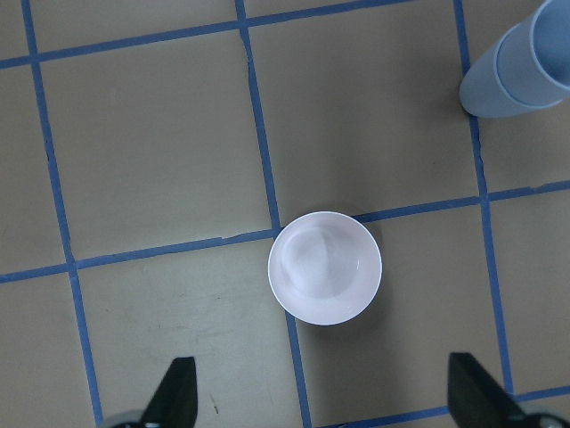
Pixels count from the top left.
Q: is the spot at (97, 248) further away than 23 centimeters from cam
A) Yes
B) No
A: A)
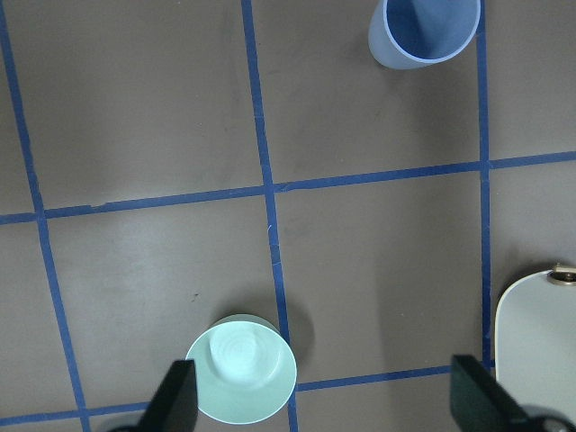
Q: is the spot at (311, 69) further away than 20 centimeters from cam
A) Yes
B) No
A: A)
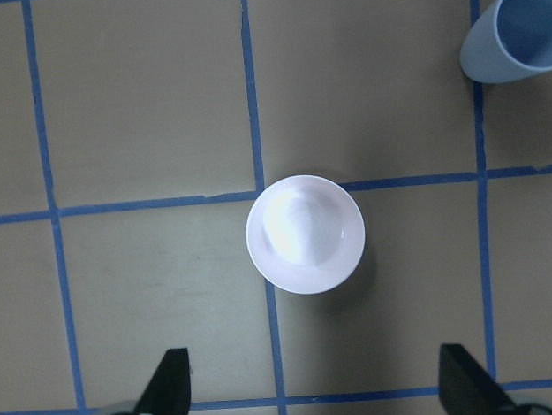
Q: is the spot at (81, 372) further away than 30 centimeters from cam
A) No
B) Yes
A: B)
